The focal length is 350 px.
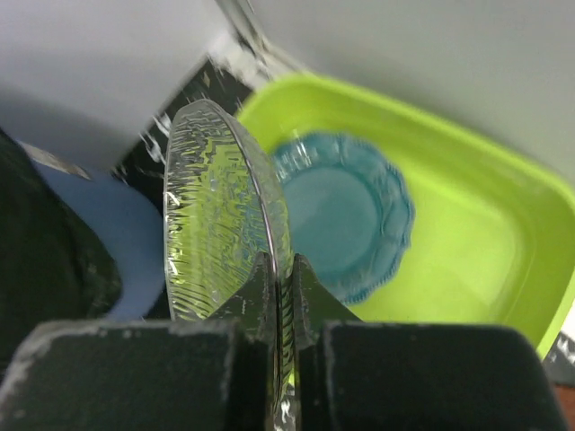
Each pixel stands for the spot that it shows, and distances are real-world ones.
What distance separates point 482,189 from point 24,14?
48.9 cm

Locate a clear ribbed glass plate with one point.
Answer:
(216, 206)

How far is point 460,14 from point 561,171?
16.1 centimetres

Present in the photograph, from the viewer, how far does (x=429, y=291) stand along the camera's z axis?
0.378 meters

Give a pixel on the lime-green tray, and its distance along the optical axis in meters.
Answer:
(485, 268), 0.365 meters

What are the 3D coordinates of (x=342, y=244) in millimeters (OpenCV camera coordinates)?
(60, 29, 407)

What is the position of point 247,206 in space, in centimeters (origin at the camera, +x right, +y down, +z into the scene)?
(-2.3, -0.7, 18.9)

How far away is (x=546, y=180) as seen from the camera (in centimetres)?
29.5

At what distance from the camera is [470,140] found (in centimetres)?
31.8

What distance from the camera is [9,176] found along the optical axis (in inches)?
10.04

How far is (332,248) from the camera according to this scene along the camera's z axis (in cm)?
41.0

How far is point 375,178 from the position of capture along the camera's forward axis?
0.397 meters

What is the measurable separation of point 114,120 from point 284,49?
260mm

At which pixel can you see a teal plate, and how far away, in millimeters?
(350, 215), 411 millimeters

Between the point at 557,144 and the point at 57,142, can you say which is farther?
the point at 57,142

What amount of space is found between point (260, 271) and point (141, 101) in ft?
1.537

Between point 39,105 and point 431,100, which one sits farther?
point 39,105

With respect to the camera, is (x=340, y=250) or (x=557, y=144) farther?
(x=340, y=250)

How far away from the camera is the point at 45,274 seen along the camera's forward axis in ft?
0.885

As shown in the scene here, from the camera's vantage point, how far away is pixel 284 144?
0.434m
